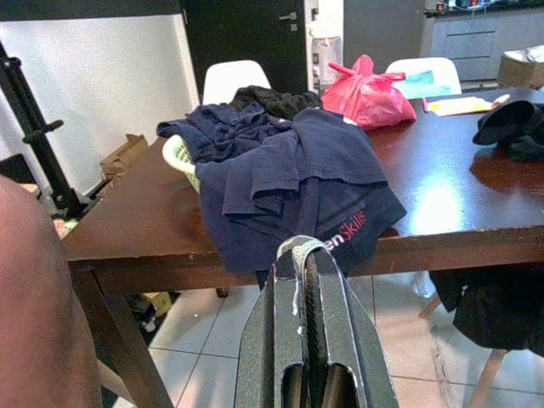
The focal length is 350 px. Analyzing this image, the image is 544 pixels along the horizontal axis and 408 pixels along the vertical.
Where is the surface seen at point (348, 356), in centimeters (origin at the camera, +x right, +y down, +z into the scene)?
(1.4, 3.0, 6.6)

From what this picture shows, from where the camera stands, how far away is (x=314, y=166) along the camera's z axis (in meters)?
0.38

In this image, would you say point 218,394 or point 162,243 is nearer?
point 162,243

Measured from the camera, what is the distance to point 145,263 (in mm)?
451

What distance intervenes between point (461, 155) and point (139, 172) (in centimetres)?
60.8

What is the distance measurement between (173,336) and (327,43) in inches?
40.02

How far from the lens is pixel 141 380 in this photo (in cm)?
60.5

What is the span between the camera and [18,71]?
1.39 metres

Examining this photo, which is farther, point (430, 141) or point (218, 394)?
point (218, 394)

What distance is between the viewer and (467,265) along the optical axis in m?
0.46

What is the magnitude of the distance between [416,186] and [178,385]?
890 mm

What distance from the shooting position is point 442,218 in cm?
45.5

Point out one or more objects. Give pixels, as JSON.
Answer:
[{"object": "hanger", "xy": [299, 248]}]

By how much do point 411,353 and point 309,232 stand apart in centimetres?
84.1

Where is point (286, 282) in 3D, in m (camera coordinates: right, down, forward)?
(0.003, 0.020, 0.086)

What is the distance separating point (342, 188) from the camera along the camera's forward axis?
396 mm

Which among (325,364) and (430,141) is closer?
(325,364)

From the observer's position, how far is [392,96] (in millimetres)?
748
